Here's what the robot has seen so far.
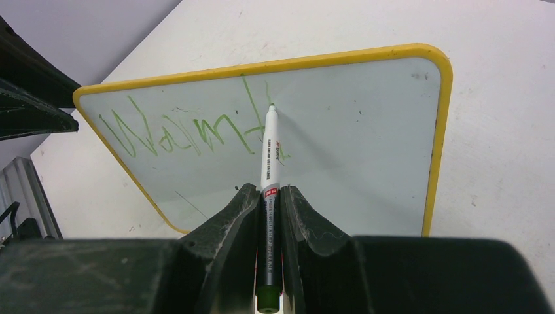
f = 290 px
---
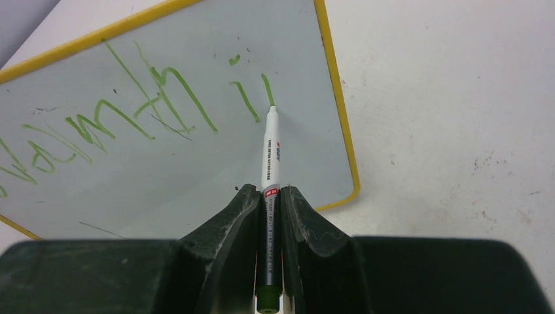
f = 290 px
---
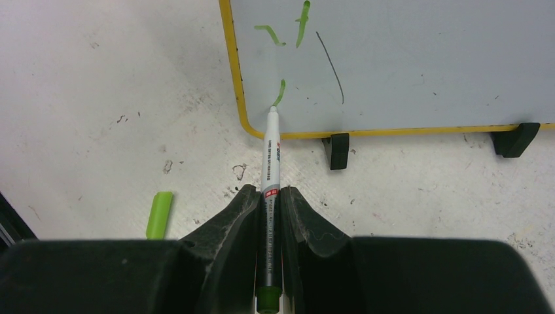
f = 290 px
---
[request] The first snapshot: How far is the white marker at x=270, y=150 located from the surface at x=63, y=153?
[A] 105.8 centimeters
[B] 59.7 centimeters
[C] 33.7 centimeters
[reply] B
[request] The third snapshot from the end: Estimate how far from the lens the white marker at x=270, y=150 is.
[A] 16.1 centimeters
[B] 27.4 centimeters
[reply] A
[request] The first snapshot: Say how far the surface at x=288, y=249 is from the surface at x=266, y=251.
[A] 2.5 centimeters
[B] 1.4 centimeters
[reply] A
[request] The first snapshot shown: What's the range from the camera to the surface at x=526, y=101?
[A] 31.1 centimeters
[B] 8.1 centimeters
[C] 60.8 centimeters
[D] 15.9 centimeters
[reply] A
